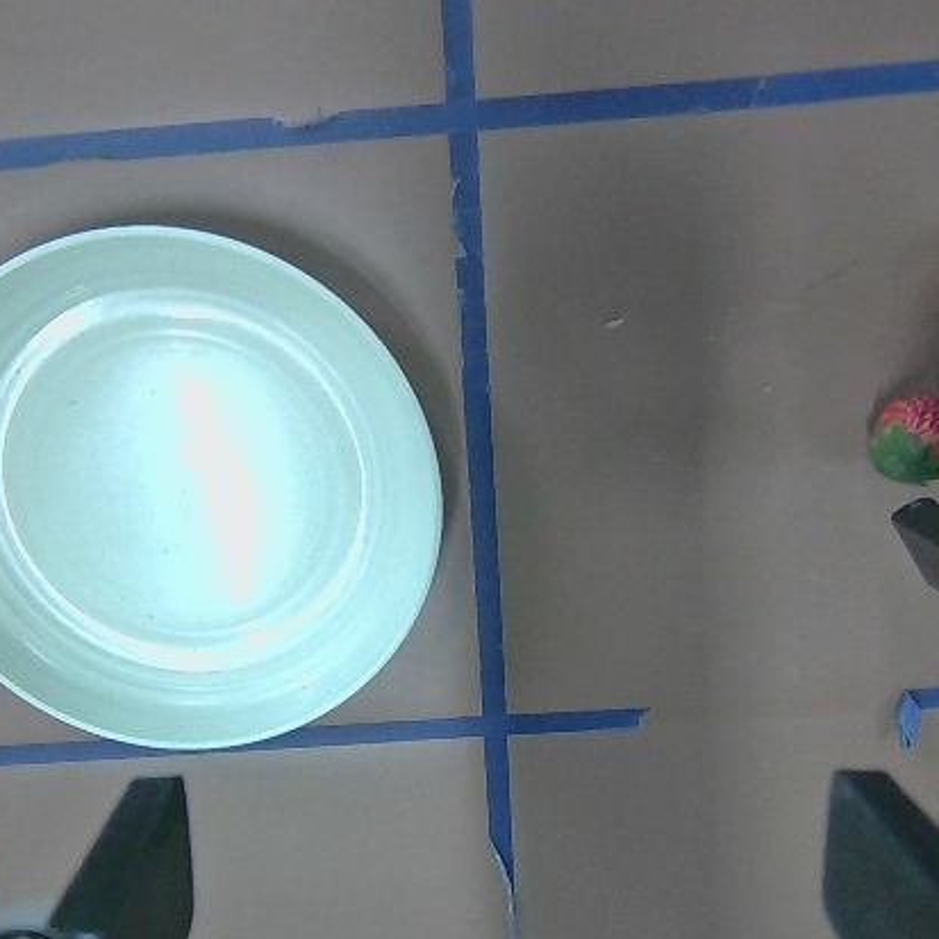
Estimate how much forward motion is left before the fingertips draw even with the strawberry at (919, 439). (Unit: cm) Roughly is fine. 22
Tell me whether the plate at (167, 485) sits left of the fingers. yes
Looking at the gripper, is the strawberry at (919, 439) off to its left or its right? right
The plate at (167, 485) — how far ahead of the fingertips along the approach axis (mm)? 244
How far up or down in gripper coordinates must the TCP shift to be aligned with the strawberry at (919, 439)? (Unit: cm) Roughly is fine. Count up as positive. 3
